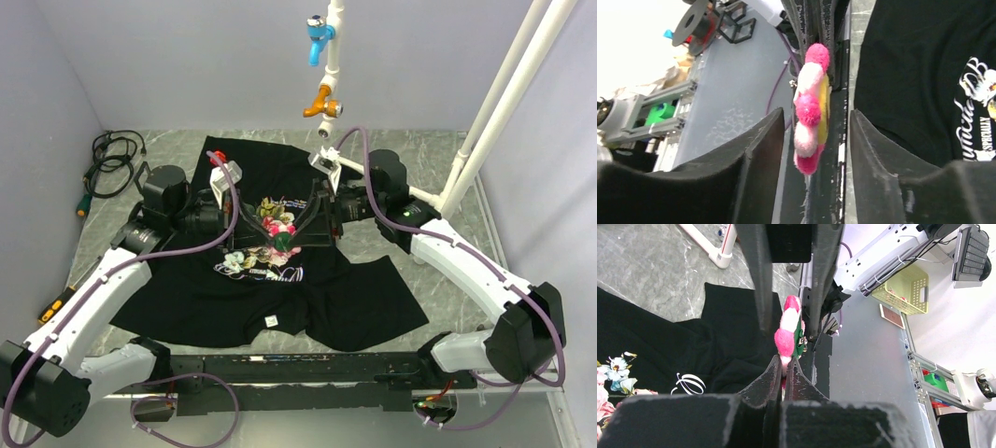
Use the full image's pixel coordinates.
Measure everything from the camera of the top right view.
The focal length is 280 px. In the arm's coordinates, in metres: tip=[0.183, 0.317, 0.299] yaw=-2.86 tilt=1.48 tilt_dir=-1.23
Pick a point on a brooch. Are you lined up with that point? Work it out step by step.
Brooch: pixel (811, 101)
Spot straight below the gripper: (939, 204)
Gap right in the picture ≈ 0.014 m (measured parallel to the ground, though from here the point appears left of the landing spot)
Gap up in the picture ≈ -0.007 m (measured parallel to the ground, though from here the point appears above the landing spot)
Picture right, in the arm's axes = (cos(yaw), sin(yaw)) = (cos(-2.86), sin(-2.86)) = (-0.961, -0.278)
Picture up, in the arm's axes = (-sin(yaw), cos(yaw)) = (0.278, -0.961)
Move = gap right × picture right + gap up × picture up = 0.014 × (-0.961, -0.278) + (-0.007) × (0.278, -0.961) = (-0.015, 0.003) m
Target = tip + move = (0.183, 0.317) + (-0.015, 0.003) = (0.168, 0.320) m
Length of the move = √((-0.015)² + 0.003²) = 0.015 m
Lined up (within 0.02 m)? 0.015 < 0.02, so yes
